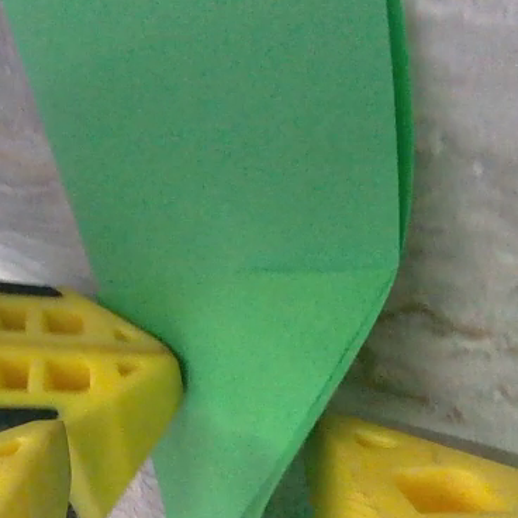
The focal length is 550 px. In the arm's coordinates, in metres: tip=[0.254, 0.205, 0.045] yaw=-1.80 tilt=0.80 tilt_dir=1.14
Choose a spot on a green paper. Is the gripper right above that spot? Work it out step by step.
Green paper: pixel (203, 37)
Spot straight below the gripper: (285, 378)
Offset right in the picture ~ -0.021 m
Offset up in the picture ~ 0.067 m
Picture right, in the arm's axes = (cos(yaw), sin(yaw)) = (cos(-1.80), sin(-1.80)) = (-0.227, -0.974)
Picture up, in the arm's axes = (-sin(yaw), cos(yaw)) = (0.974, -0.227)
Move = offset right * picture right + offset up * picture up = -0.021 * (-0.227, -0.974) + 0.067 * (0.974, -0.227) = (0.070, 0.005) m
Goal = tip + move = (0.254, 0.205) + (0.070, 0.005) = (0.324, 0.210) m
Distance to move = sqrt(0.070**2 + 0.005**2) = 0.070 m
Lined up (within 0.02 m)? 0.070 >= 0.02, so no
